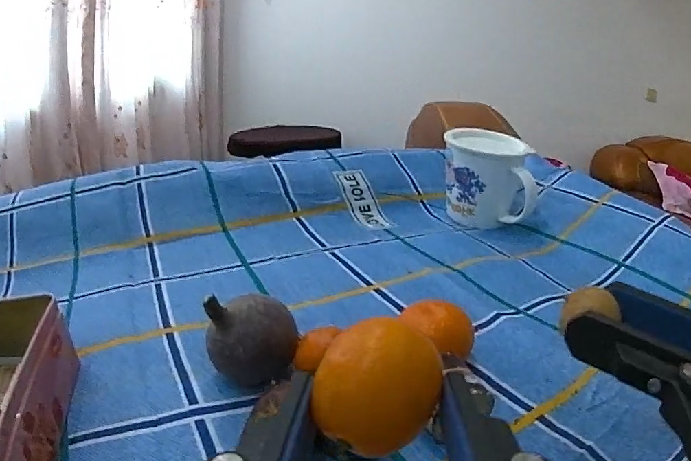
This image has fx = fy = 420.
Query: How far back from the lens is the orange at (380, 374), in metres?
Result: Approx. 0.103 m.
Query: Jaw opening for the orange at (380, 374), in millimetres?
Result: Approx. 33 mm.
